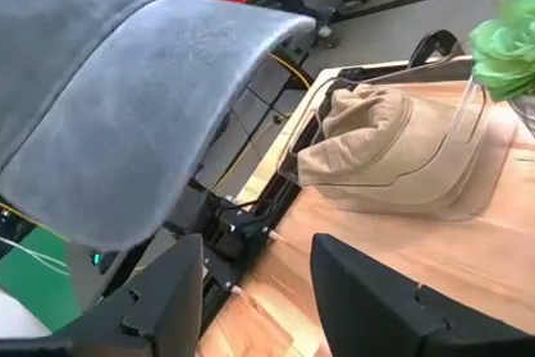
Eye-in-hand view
For the cloth seen at 388,164, the width is 0.181 meters.
The distance between the lens and the cloth seen at 388,164 is 0.461 meters.
